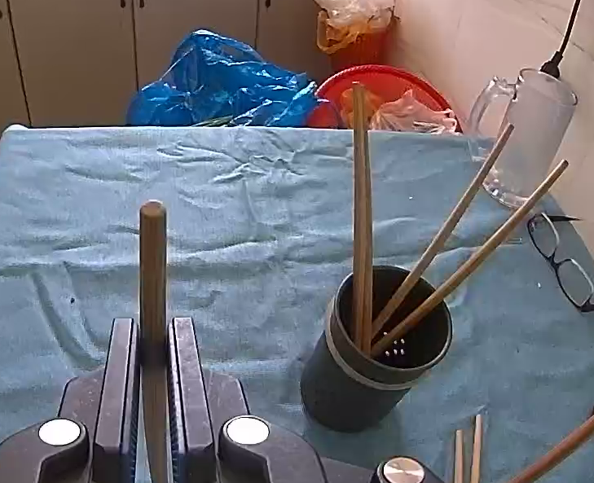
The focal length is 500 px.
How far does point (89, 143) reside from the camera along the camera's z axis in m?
0.528

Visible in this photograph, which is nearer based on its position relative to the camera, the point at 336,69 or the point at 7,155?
the point at 7,155

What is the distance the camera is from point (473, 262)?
1.000 feet

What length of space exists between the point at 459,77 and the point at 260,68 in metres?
0.449

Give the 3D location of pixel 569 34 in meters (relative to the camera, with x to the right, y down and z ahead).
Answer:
(0.453, -0.299, 0.659)

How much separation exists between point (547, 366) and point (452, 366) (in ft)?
0.353

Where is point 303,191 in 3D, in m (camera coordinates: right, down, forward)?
(0.007, -0.052, 0.530)

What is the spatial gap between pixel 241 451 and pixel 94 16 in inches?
56.79

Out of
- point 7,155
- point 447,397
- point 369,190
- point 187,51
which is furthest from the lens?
point 187,51

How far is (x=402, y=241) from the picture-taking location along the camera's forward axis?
0.504 m

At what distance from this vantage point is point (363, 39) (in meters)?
1.217

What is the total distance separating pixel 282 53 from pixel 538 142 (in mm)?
1091

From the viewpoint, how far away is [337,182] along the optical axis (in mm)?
553

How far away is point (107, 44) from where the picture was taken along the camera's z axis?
1.303m

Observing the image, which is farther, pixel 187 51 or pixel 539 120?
pixel 187 51

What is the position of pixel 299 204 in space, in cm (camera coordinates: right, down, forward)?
(0.3, -3.7, 51.6)

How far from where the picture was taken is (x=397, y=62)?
4.175 ft

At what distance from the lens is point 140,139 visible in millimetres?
548

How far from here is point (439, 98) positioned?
983mm

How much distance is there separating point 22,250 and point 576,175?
0.778 metres

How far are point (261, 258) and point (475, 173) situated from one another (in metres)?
0.328

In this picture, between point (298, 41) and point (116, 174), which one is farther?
point (298, 41)

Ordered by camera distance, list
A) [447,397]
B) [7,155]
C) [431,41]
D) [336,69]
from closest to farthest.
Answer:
[447,397] → [7,155] → [431,41] → [336,69]
